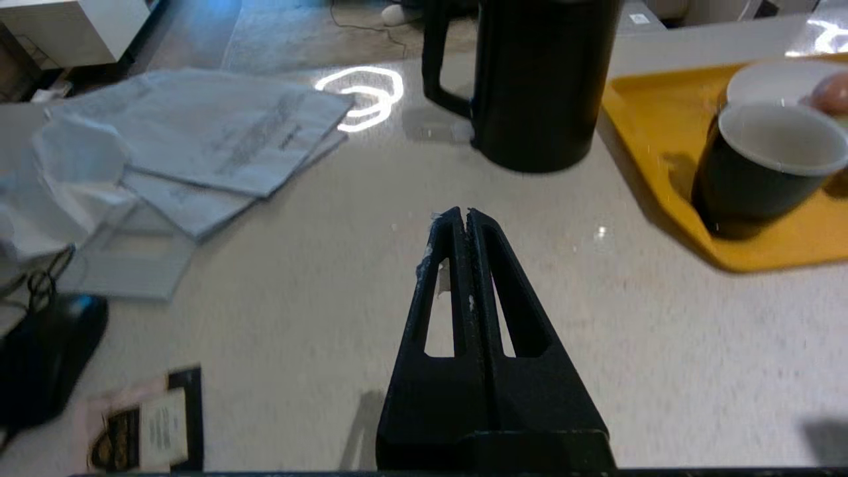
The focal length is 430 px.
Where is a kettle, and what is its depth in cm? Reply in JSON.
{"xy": [540, 79], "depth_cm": 39.4}
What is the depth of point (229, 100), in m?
0.591
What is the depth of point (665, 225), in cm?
41.0
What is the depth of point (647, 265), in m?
0.383
